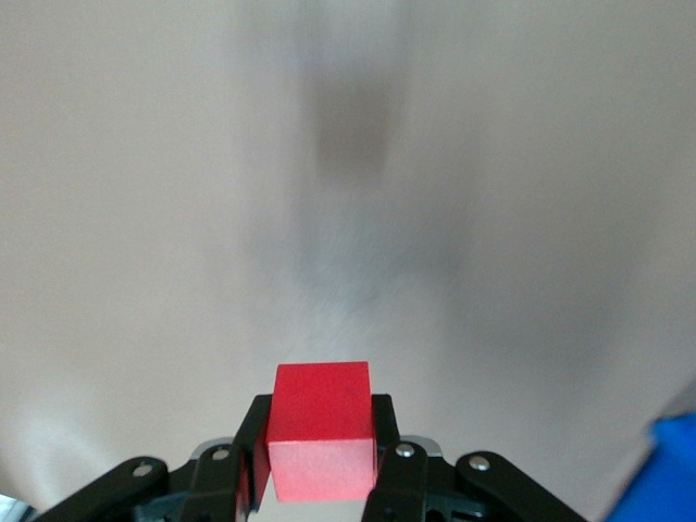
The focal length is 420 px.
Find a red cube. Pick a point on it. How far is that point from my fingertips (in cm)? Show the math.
Where the fingertips would meet: at (323, 415), depth: about 16.4 cm
Red cube: at (320, 439), depth: about 13.7 cm
Ahead = object depth - fingertip depth = 13.7 - 16.4 = -2.7 cm
Right of the fingertips: about 0.1 cm
Down from the fingertips: about -0.2 cm
Total distance = sqrt(ahead^2 + right^2 + down^2) = sqrt((-2.7)^2 + 0.1^2 + (-0.2)^2) = 2.7 cm
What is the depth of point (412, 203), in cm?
24.7
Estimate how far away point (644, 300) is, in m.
0.284
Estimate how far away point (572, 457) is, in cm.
37.2
